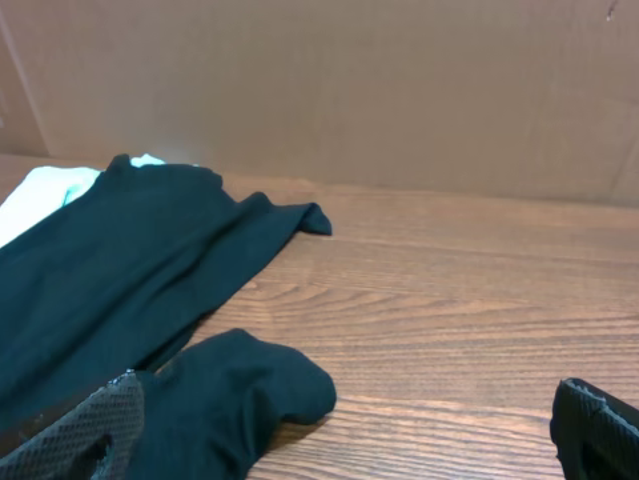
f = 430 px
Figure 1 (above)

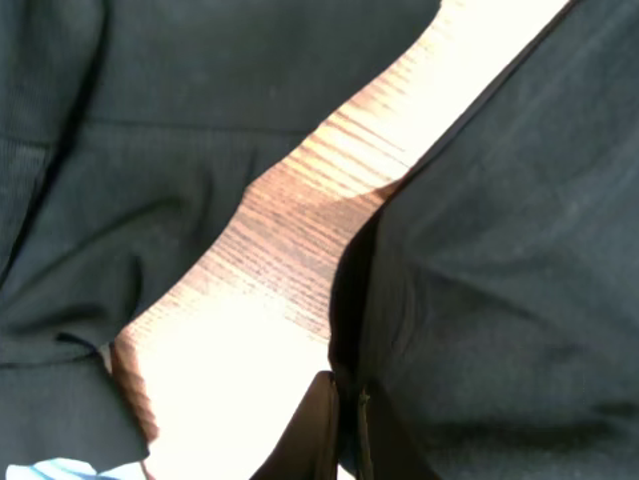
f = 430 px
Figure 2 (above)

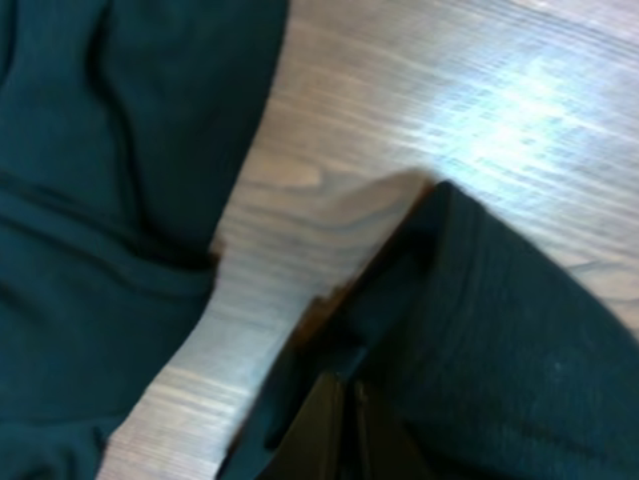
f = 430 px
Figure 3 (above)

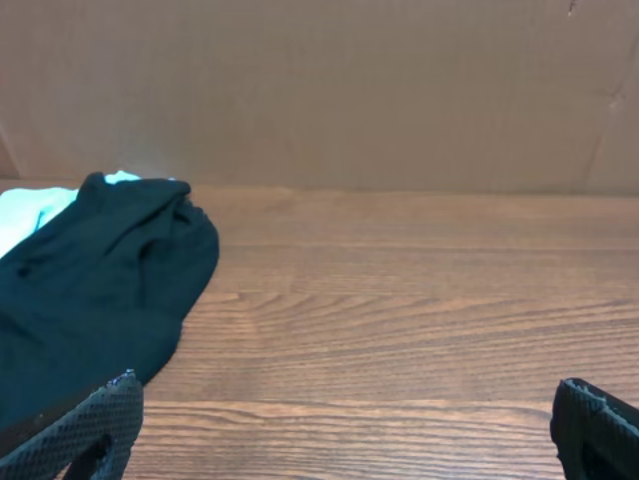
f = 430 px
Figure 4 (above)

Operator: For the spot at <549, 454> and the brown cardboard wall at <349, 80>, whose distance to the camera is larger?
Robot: The brown cardboard wall at <349, 80>
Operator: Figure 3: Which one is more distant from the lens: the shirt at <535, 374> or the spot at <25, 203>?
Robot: The shirt at <535, 374>
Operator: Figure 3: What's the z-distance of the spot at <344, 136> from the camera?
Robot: 189 mm
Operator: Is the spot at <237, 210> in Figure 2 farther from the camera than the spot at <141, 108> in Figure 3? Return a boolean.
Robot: True
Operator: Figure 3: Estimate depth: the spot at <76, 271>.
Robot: 197 mm
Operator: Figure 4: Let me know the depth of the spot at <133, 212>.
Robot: 477 mm
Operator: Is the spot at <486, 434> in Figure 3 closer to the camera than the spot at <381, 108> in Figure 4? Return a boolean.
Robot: True
